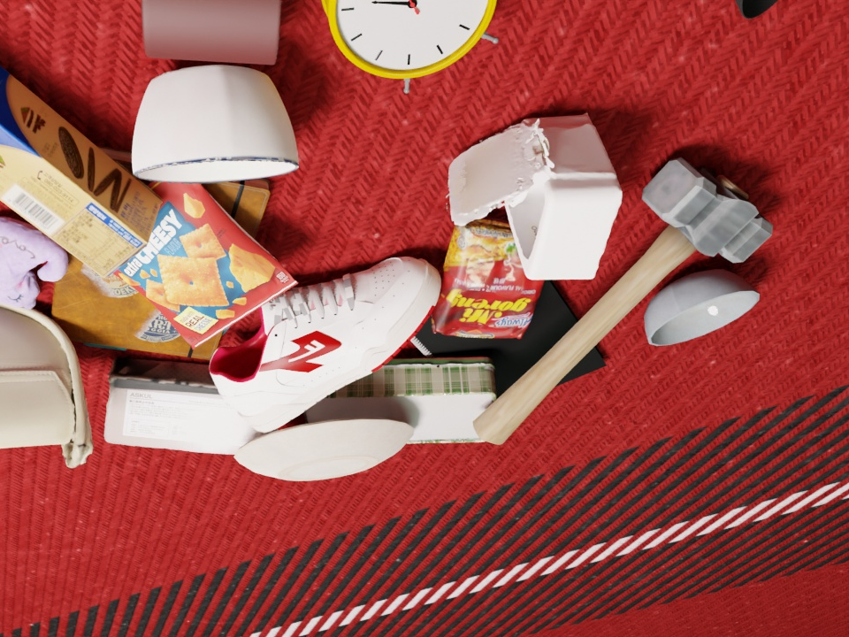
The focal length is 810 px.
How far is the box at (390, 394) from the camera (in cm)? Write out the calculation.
Opposite edges: (308, 410), (484, 410)
Physical size parallel to the image plane ≈ 19.0 cm
Apparent size = 484 - 308 = 176 px
Distance from the camera = focal length × physical size / apparent size = 810 × 19.0 / 176 = 87.4 cm
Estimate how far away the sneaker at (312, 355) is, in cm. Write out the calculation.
Opposite edges: (221, 396), (435, 268)
Physical size parallel to the image plane ≈ 23.1 cm
Apparent size = √((435 - 221)² + (396 - 268)²) = 249 px
Distance from the camera = focal length × physical size / apparent size = 810 × 23.1 / 249 = 75.1 cm
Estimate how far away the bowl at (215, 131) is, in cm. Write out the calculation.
Opposite edges: (131, 146), (297, 146)
Physical size parallel to the image plane ≈ 11.6 cm
Apparent size = 297 - 131 = 166 px
Distance from the camera = focal length × physical size / apparent size = 810 × 11.6 / 166 = 56.6 cm
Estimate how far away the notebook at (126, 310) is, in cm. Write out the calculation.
Opposite edges: (53, 317), (268, 183)
Physical size parallel to the image plane ≈ 23.1 cm
Apparent size = √((268 - 53)² + (317 - 183)²) = 253 px
Distance from the camera = focal length × physical size / apparent size = 810 × 23.1 / 253 = 74.0 cm
